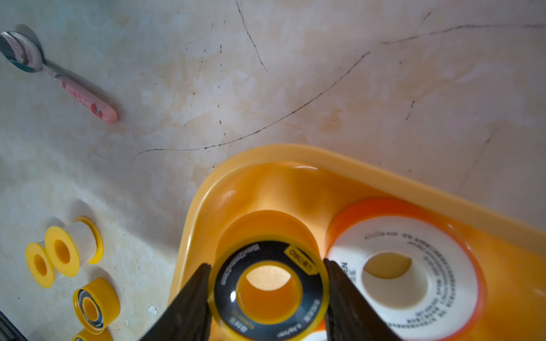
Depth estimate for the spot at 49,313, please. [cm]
about 30 cm
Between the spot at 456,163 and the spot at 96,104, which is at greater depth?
the spot at 96,104
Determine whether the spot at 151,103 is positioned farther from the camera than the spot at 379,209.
yes
